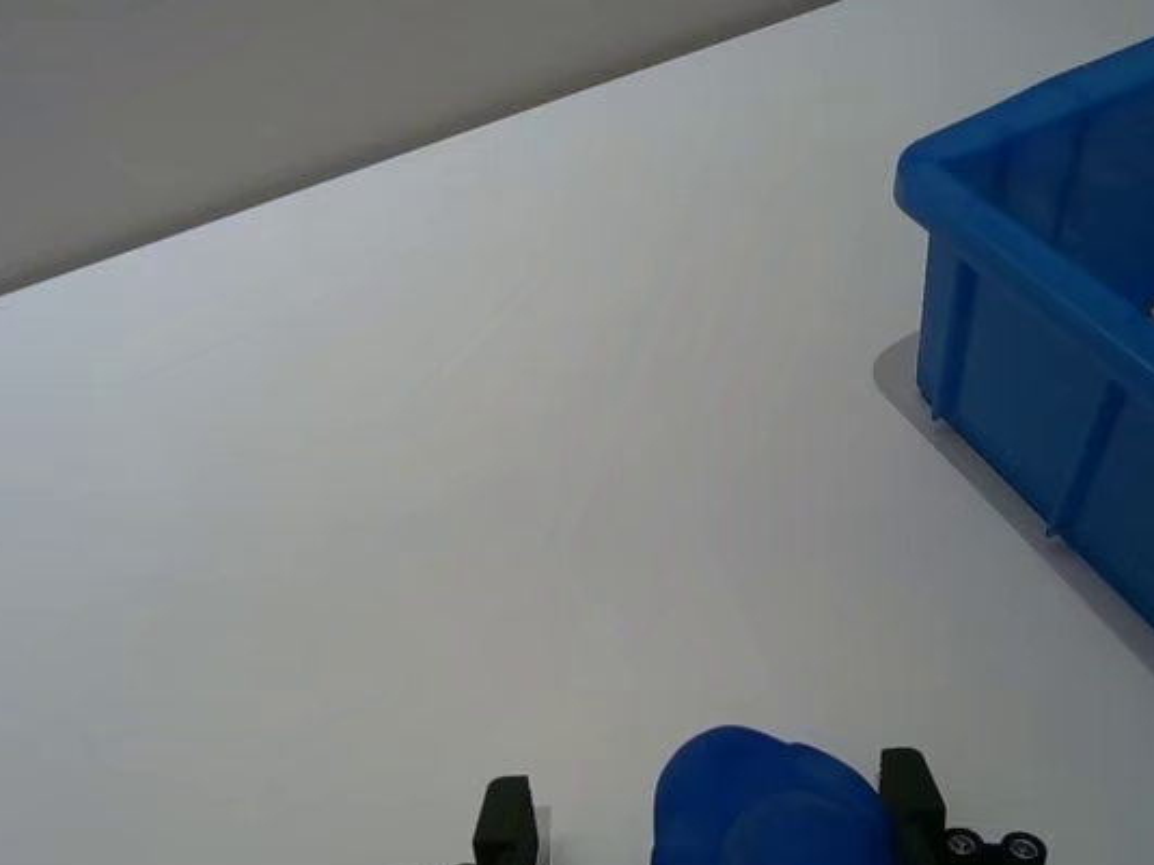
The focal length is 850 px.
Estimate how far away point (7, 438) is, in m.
0.262
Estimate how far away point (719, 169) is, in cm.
31.8
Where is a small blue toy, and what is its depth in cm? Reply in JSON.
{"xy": [773, 863], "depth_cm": 13.6}
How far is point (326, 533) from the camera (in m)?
0.231
